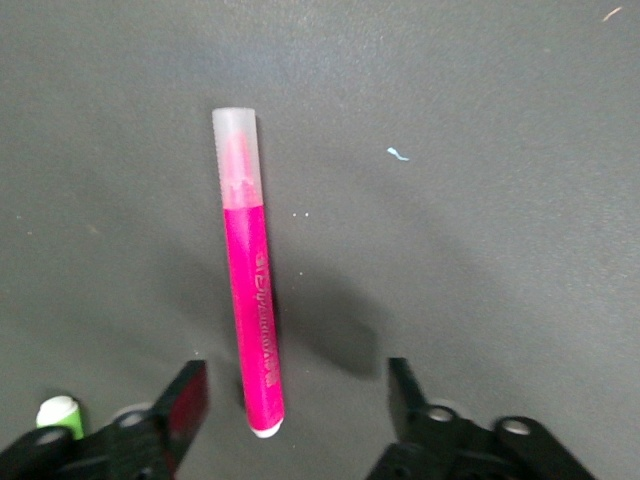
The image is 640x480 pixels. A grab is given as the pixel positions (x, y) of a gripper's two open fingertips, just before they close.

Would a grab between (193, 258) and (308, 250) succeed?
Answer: Yes

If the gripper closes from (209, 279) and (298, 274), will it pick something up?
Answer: Yes

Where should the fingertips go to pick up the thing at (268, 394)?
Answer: [[209, 284], [299, 280]]

